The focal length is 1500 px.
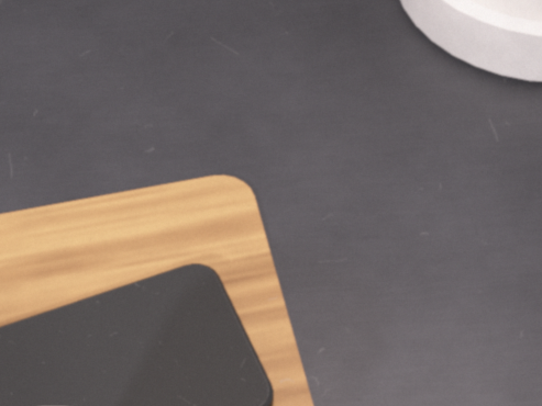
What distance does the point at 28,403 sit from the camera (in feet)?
1.78

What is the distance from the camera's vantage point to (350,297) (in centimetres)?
58.1

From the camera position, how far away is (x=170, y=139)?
63.5cm

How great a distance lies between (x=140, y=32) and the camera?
26.63 inches

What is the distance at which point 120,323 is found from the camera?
1.847 ft

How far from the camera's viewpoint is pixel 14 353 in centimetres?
55.5

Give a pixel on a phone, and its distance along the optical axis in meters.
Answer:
(69, 354), 0.554 meters

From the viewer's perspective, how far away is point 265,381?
54.5 cm
